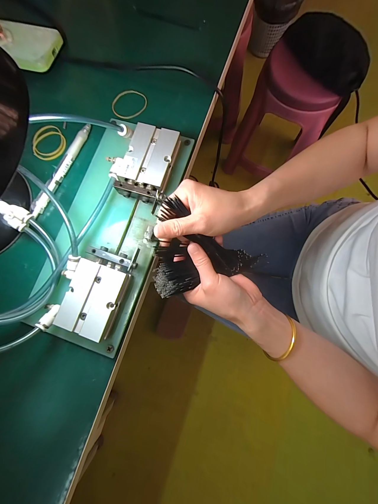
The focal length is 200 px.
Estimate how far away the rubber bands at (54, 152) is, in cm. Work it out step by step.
Edge pixels: (48, 125), (48, 161)
Real span ~ 5.1 cm
Span in the image = 161 - 125 = 36 px
Depth = focal length * real span / span in the image = 200 * 5.1 / 36 = 28.3 cm
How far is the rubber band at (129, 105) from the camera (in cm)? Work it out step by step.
Edge pixels: (111, 104), (147, 104)
Real span ~ 5.2 cm
Span in the image = 147 - 111 = 36 px
Depth = focal length * real span / span in the image = 200 * 5.2 / 36 = 28.9 cm
